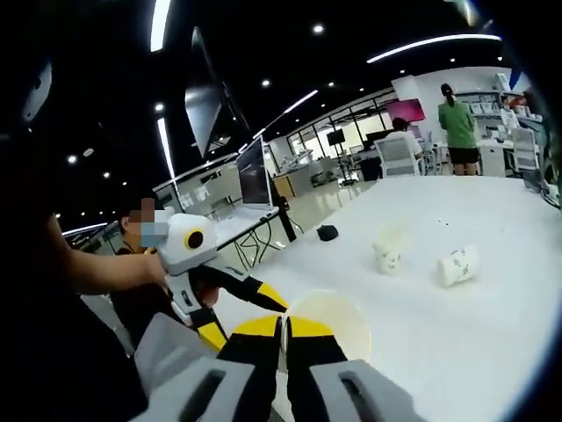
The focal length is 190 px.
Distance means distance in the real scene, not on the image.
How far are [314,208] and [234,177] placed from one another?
3.150 m

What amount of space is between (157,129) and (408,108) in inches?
159.38

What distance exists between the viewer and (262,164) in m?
0.574

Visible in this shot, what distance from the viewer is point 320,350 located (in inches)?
2.59

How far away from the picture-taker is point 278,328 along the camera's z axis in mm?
89

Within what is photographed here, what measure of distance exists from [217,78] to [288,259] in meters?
0.579

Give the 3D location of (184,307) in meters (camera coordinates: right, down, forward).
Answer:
(-0.105, 0.087, 0.167)

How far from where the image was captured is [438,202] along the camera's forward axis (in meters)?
0.508

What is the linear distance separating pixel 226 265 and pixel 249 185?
529 mm

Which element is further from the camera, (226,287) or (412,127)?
(412,127)

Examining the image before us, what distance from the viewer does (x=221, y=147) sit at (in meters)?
5.275

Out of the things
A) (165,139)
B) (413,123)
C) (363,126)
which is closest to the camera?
(413,123)

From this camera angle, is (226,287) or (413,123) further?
(413,123)

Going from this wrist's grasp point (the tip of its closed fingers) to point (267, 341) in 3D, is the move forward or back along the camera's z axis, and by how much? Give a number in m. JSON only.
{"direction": "back", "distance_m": 0.055}

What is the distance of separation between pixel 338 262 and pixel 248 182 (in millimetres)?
486

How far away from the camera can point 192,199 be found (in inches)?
208.77

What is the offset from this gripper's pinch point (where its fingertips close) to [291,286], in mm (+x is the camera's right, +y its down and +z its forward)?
(12, 96, 330)

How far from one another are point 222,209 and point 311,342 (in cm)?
585.7

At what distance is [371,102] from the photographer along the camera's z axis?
4.114 metres

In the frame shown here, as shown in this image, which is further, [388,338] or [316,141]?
[316,141]

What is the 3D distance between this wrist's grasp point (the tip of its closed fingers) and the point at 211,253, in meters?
0.155

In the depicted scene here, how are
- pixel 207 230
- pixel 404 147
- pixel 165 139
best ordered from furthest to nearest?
1. pixel 165 139
2. pixel 404 147
3. pixel 207 230

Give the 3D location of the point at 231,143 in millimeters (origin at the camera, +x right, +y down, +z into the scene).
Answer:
(-1605, -2643, 5297)

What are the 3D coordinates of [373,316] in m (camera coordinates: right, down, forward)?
(0.162, 0.158, 0.272)

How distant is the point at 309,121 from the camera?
5.235m

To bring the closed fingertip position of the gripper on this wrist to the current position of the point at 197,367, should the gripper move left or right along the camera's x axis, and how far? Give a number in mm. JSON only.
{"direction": "left", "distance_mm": 42}

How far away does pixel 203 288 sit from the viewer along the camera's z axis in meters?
0.243
